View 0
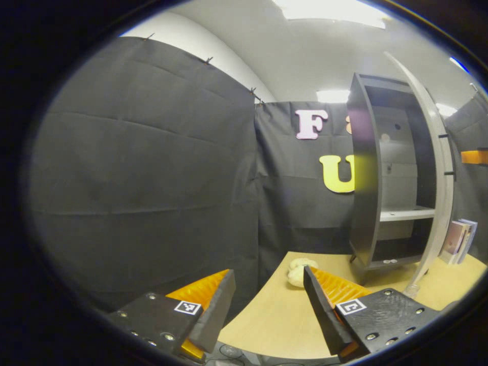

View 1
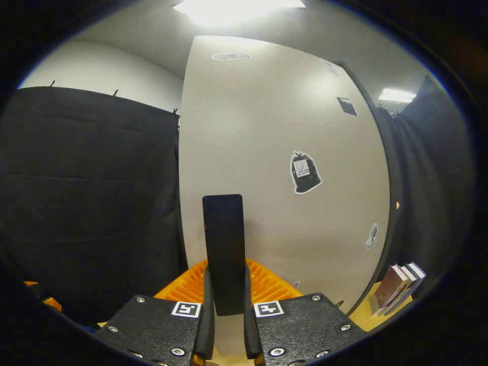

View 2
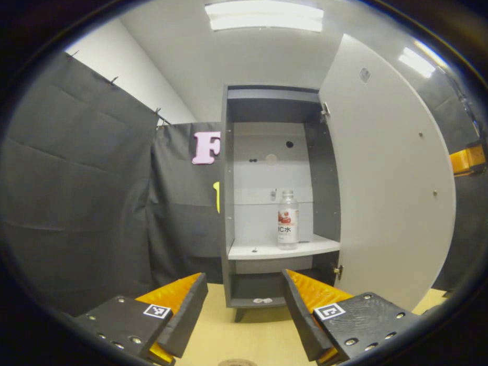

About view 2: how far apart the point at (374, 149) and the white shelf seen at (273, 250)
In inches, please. My estimate is 17.5 in.
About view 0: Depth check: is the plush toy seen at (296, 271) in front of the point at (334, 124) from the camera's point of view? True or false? true
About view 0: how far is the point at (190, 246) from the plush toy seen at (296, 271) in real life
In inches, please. It comes to 20.3 in.
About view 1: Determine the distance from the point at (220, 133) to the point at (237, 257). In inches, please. Approximately 6.2 in.
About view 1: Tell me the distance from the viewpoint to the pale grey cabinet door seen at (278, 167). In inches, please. I'd estimate 6.9 in.
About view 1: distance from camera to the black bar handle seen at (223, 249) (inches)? It's about 4.5 in away.
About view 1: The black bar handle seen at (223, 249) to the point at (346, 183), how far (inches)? Estimated: 6.1 in.
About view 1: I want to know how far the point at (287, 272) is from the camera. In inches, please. Approximately 6.2 in.
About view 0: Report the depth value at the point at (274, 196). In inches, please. Close to 46.8 in.
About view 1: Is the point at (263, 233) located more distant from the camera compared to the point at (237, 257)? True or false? true
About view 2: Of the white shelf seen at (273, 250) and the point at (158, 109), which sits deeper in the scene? The point at (158, 109) lies farther out.
